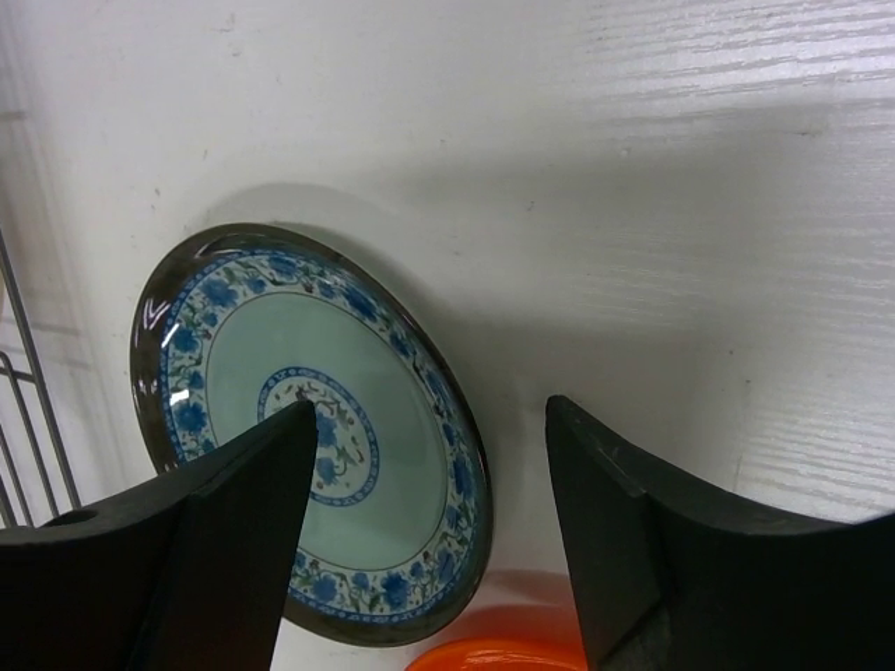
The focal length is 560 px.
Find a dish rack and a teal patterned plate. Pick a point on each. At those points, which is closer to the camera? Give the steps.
Dish rack: pixel (17, 376), depth ≈ 27.7 cm
Teal patterned plate: pixel (256, 320), depth ≈ 19.2 cm
Depths: 19.2 < 27.7
Closer: teal patterned plate
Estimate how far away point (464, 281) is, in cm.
15.3
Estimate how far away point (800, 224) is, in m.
0.113
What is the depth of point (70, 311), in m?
0.248
